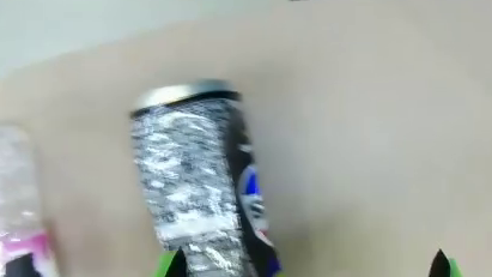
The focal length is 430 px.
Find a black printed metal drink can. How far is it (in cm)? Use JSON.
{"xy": [193, 151], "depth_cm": 17.3}
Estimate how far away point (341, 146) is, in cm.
22.5
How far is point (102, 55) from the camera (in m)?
0.220
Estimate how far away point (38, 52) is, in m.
1.071
